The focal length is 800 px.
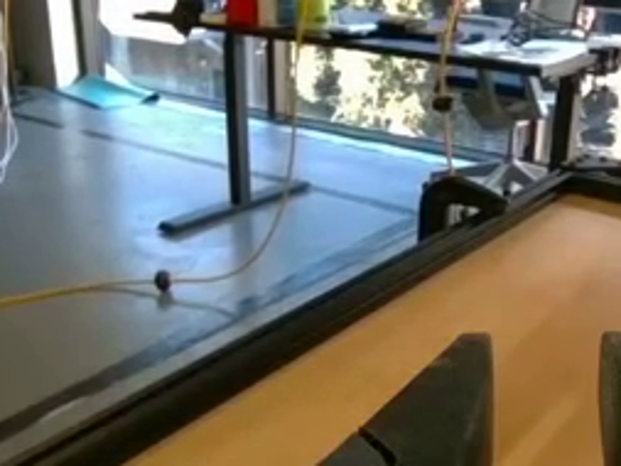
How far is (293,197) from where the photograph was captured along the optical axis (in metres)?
3.35

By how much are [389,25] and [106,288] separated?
46.36 inches

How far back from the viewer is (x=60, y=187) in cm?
347.3

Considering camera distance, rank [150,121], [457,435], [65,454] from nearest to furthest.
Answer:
1. [457,435]
2. [65,454]
3. [150,121]

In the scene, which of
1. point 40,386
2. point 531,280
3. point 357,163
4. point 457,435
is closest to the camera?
point 457,435

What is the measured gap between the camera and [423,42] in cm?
216.5

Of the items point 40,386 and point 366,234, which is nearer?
point 40,386

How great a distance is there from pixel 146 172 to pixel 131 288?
1.16m

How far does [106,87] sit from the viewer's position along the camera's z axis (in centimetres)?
501.7

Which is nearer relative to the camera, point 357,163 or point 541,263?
point 541,263

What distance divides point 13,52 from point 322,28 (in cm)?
316.2

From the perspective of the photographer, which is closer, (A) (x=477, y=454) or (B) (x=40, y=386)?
(A) (x=477, y=454)

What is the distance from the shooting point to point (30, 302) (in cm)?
249.5

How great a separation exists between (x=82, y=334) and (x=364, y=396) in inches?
77.52

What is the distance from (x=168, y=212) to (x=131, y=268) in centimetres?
52.9

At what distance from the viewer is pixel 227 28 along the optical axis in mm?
2483

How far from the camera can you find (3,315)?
2431 mm

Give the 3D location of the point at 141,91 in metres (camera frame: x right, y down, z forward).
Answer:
(-0.953, -0.820, 4.833)

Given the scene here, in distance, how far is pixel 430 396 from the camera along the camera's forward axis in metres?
0.08

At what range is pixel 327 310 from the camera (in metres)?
0.53

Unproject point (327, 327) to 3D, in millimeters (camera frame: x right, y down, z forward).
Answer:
(13, 61, 524)

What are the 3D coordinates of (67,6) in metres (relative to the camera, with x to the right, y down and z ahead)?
(-1.363, -1.305, 4.842)

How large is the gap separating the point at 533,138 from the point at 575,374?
2.26 meters
